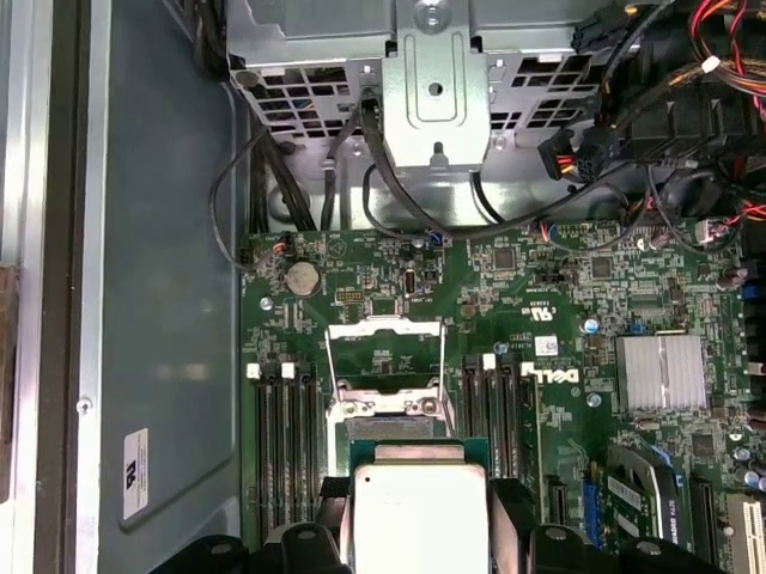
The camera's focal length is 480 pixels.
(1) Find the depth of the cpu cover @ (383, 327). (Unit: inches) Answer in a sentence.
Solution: From the viewpoint of this photo, the cpu cover @ (383, 327) is 11.2in away.
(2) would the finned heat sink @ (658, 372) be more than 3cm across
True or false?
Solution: True.
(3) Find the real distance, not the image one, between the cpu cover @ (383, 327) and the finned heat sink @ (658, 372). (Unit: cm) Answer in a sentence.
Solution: The 3D distance between the cpu cover @ (383, 327) and the finned heat sink @ (658, 372) comes to 16.1cm.
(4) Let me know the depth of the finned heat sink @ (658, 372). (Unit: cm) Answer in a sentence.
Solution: In camera coordinates, the finned heat sink @ (658, 372) has a depth of 26.9cm.
